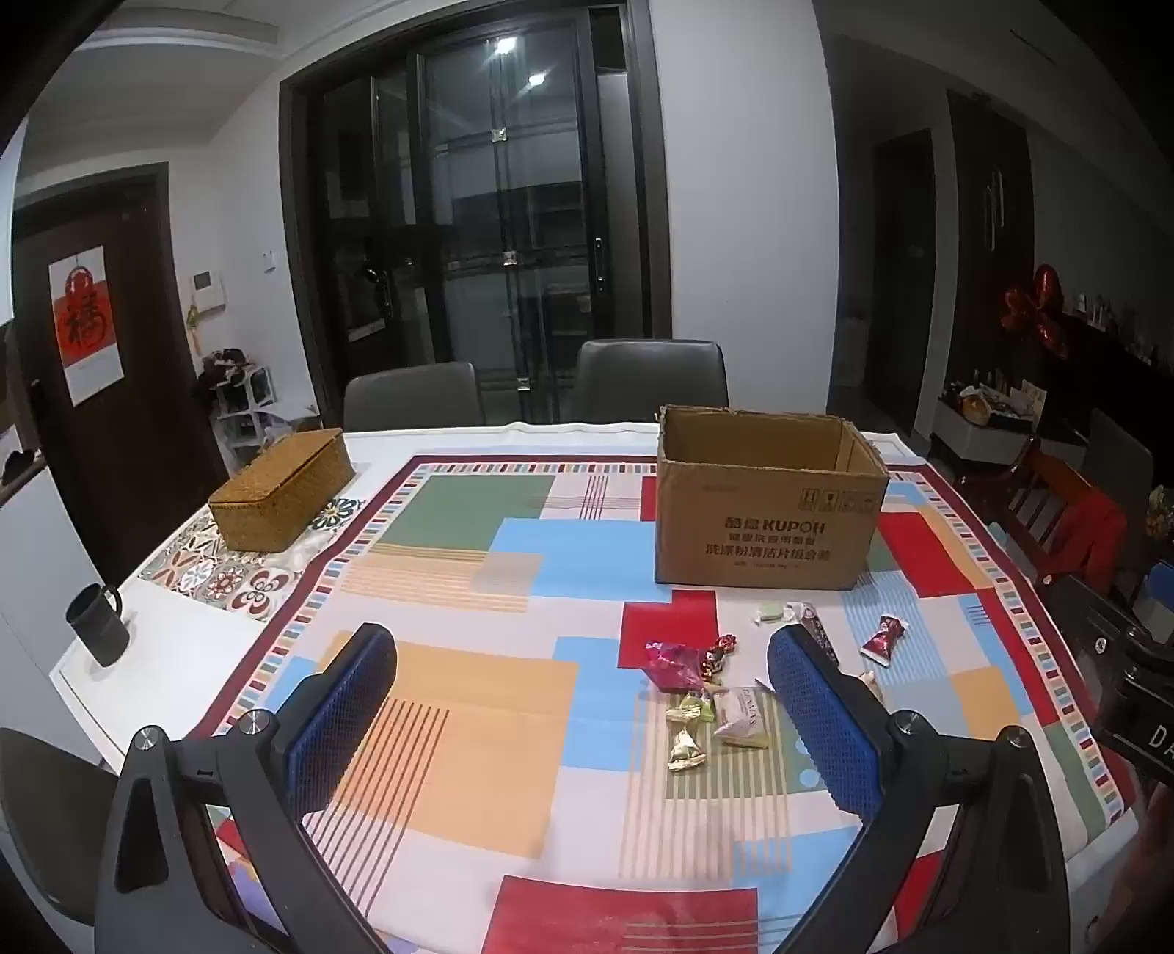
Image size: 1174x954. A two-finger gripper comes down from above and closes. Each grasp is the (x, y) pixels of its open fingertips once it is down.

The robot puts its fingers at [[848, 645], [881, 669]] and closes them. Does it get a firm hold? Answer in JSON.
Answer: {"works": false, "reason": "slips"}

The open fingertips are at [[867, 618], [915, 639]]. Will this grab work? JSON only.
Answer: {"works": true}

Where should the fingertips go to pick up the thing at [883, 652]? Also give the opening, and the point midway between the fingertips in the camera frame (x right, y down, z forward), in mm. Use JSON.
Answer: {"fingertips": [[867, 628], [903, 648]], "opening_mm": 48, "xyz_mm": [312, 143, 372]}

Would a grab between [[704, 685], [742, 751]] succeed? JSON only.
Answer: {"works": false, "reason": "finger_hits_object"}

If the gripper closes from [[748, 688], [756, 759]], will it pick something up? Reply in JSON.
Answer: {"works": true}

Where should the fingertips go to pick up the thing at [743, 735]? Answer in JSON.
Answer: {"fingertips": [[720, 755], [723, 682]]}

